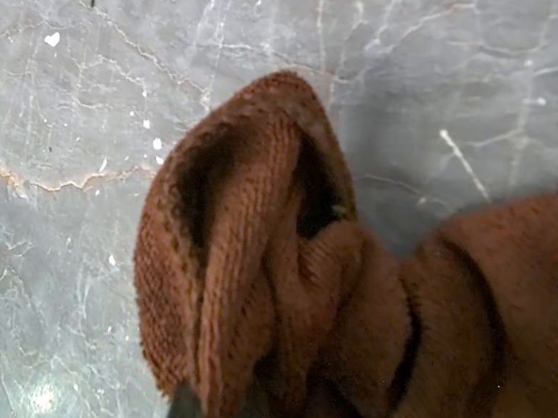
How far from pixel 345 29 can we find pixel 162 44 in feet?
0.24

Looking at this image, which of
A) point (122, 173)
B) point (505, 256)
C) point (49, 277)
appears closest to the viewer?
point (505, 256)

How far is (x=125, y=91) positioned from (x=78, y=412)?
0.376 ft

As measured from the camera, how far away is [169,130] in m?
0.17

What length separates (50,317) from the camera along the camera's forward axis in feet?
0.65

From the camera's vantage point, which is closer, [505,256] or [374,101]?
[505,256]

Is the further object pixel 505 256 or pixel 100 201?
pixel 100 201

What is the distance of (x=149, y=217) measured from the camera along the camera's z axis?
9.2cm

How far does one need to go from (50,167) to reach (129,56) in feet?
0.21

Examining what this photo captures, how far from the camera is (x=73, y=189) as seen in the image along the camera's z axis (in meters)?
0.19

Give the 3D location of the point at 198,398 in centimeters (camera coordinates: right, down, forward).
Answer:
(-1.4, 2.9, 8.4)

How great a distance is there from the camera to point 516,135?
112 mm

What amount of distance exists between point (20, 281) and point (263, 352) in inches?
6.68

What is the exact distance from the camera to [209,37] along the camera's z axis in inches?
6.20

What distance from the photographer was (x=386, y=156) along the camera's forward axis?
127mm

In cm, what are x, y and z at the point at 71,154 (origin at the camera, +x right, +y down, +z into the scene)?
(-8.9, -2.2, 19.6)

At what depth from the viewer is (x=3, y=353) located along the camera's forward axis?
21.6cm

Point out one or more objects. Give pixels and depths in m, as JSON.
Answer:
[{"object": "brown cloth", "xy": [507, 367], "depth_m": 0.101}]
